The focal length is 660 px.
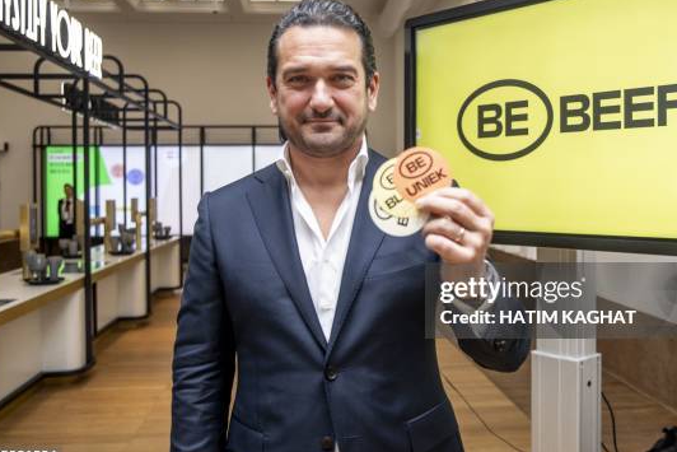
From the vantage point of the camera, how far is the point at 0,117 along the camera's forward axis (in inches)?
444

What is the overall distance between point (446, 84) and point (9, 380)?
3576 millimetres

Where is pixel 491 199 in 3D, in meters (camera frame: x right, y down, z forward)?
(0.45, -0.08, 1.89)

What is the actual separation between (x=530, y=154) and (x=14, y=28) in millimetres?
2921

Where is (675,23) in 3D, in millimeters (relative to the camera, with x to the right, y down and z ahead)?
(783, -471, 1501)

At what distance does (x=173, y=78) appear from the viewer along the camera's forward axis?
11.2 meters

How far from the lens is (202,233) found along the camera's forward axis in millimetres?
1326

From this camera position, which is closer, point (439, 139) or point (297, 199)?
point (297, 199)

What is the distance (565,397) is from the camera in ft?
6.92

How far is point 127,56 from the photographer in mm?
11105

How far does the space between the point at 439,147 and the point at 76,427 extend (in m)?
2.92

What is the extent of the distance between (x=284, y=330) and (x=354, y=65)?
507 millimetres

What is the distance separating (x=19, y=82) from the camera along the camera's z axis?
36.7ft

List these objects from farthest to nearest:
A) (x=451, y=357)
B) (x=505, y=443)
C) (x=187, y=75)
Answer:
(x=187, y=75) > (x=451, y=357) > (x=505, y=443)

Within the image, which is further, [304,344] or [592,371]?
[592,371]

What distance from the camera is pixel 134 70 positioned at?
11.1 meters

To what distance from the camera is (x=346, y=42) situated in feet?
3.98

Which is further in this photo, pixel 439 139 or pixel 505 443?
pixel 505 443

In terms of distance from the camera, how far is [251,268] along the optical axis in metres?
1.26

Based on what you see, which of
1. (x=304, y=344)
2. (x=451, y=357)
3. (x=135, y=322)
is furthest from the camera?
(x=135, y=322)

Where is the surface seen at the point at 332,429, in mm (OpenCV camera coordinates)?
(-10, 378, 1227)

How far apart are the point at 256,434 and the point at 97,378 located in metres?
3.96

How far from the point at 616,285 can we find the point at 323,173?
3454 mm
